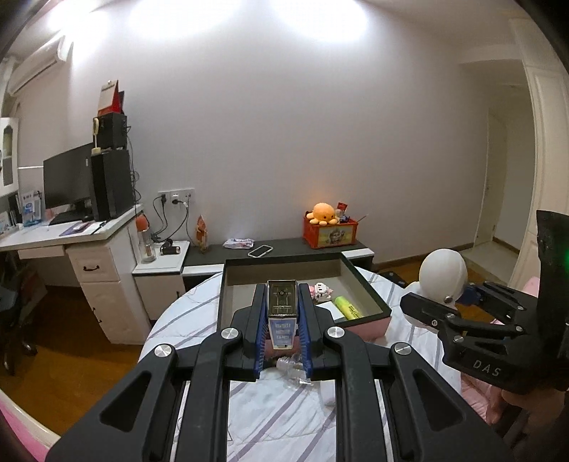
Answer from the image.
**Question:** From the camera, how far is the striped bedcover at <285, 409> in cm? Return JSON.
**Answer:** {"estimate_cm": 21.2}

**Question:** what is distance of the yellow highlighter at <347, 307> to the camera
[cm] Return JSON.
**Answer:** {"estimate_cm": 38.5}

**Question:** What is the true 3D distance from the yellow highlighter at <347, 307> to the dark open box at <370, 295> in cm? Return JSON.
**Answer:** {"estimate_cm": 5.0}

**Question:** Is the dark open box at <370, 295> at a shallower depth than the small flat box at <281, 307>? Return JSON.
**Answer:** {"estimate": false}

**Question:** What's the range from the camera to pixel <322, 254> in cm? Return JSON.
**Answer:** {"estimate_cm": 52.0}

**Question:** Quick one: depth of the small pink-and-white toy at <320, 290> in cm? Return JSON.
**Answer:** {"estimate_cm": 42.4}

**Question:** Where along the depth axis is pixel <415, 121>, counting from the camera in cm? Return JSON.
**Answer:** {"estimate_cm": 151.3}

